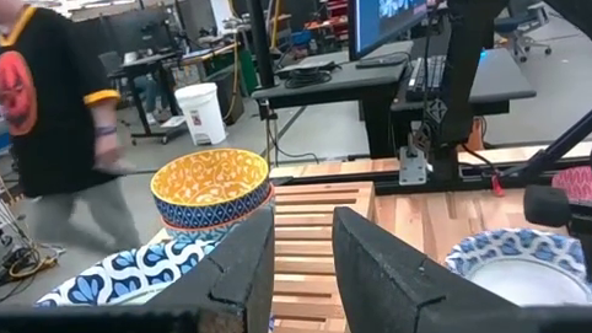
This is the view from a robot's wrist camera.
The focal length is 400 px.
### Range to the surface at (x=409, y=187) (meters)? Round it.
The depth is 0.81 meters.

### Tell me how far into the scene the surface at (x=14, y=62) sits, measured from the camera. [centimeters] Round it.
The depth is 132 centimeters.

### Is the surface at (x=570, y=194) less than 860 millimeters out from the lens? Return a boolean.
True

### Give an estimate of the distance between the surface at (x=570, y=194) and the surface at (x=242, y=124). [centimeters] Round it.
Straight line: 386 centimeters.

